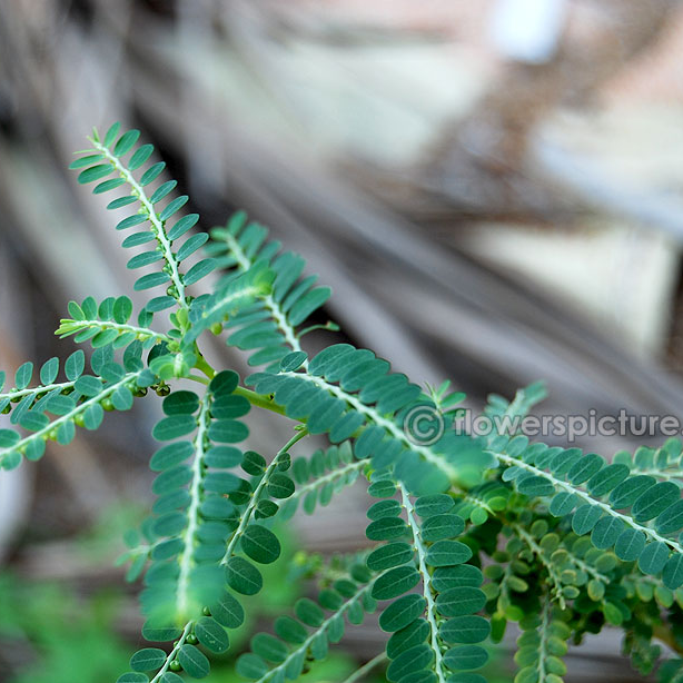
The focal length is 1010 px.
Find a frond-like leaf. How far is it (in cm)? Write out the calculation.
Location: (194, 500)
Edge pixels: (174, 622), (216, 377)
Span in the image = √((216 − 174)² + (622 − 377)²) = 249 px
Actual span ≈ 5.5 cm
Depth = focal length × actual span / span in the image = 1010 × 5.5 / 249 = 22.3 cm
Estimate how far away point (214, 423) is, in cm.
23.1
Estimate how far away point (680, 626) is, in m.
0.293
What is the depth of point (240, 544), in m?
0.247
